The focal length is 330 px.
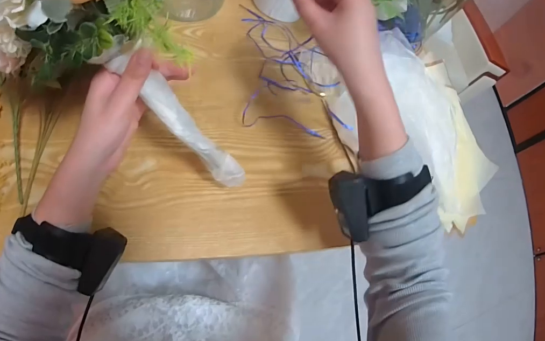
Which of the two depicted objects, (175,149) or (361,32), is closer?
(361,32)

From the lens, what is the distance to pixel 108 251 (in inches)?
11.10

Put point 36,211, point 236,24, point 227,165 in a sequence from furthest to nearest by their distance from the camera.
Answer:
point 236,24
point 227,165
point 36,211

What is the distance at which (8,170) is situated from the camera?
298 mm

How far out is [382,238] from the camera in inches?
12.50

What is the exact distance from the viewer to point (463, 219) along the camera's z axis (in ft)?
1.77

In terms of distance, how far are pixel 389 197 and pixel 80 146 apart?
0.29 m

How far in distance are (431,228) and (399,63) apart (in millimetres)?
331

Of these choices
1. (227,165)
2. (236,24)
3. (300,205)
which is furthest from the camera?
(236,24)

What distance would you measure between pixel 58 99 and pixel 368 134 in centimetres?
35.6

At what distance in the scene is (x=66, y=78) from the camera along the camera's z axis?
1.122ft

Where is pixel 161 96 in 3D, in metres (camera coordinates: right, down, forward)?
(-0.100, -0.068, 0.285)

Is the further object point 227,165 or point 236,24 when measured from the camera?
point 236,24

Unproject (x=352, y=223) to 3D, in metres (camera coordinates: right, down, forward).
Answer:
(0.081, 0.052, 0.321)

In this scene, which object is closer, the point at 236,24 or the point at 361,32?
the point at 361,32

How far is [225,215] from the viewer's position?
385 millimetres

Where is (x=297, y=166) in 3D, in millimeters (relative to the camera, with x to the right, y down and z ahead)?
(33, -6, 441)

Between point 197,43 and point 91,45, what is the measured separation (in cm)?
27.4

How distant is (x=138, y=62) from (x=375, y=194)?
0.25 meters

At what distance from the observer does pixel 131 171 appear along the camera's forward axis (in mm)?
355

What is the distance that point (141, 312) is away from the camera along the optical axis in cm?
45.7

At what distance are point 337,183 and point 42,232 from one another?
28.2 cm

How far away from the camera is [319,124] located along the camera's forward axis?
1.559ft
